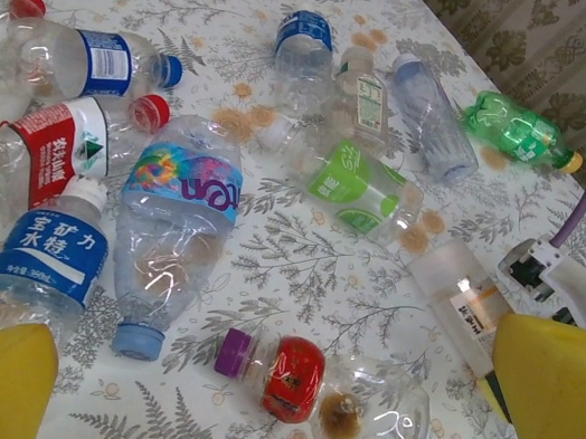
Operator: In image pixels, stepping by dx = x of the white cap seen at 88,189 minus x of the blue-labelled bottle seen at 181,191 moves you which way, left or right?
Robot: left
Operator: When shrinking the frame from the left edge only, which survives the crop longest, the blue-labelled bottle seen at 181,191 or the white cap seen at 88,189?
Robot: the blue-labelled bottle
